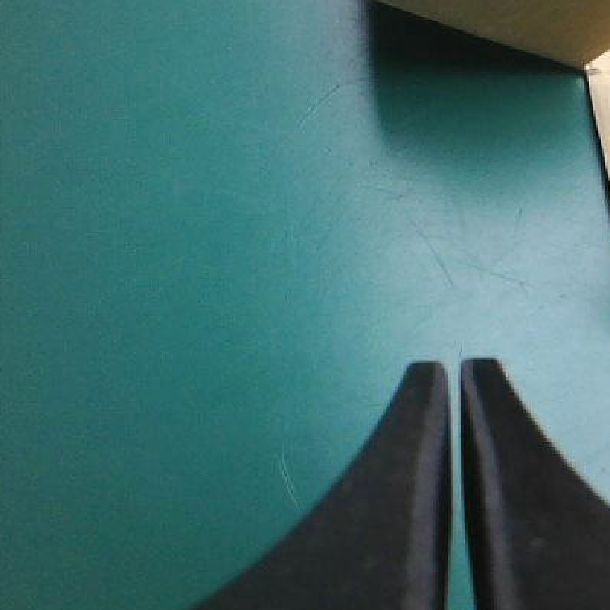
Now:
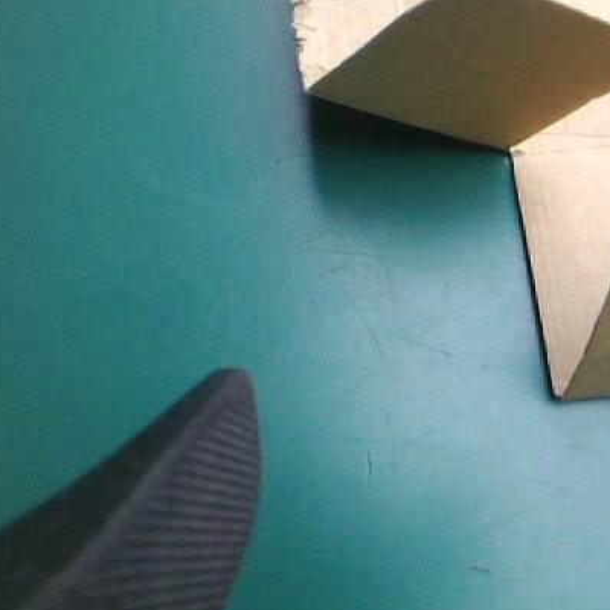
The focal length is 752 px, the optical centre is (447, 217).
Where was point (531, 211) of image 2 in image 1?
[609, 132]
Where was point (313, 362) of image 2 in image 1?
[379, 291]
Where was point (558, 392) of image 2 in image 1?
out of view
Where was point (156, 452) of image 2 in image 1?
on the gripper
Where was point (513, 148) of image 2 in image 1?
[588, 66]
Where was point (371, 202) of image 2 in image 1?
[436, 125]
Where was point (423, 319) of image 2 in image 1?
[494, 246]
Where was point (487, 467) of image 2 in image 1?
[568, 401]
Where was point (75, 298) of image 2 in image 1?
[132, 226]
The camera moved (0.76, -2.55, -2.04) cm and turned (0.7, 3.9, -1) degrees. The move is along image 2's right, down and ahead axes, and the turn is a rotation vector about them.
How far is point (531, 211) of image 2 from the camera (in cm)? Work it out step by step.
Same point in image 1: (609, 132)
Lens distortion: small
Corrected for the turn = (609, 132) rotated by (-0.7, -3.9, 1) degrees = (557, 145)
Parallax in y = 145 - 211 = -66 px
Pixels from centre = 145 - 217 = -72 px
Depth = (focal length * move down - pixels from centre * move ahead) / parallax = (752 * (-2.55) - (-72) * (-2.04)) / (-66) = (-1917.6 - 146.88) / (-66) = -2064.48 / (-66) = 31.3 cm
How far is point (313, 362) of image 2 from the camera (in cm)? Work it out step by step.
Same point in image 1: (379, 291)
Lens distortion: small
Corrected for the turn = (379, 291) rotated by (-0.7, -3.9, 1) degrees = (325, 299)
Parallax in y = 299 - 362 = -63 px
Pixels from centre = 299 - 217 = 82 px
Depth = (focal length * move down - pixels from centre * move ahead) / parallax = (752 * (-2.55) - 82 * (-2.04)) / (-63) = (-1917.6 - (-167.28)) / (-63) = -1750.32 / (-63) = 27.8 cm
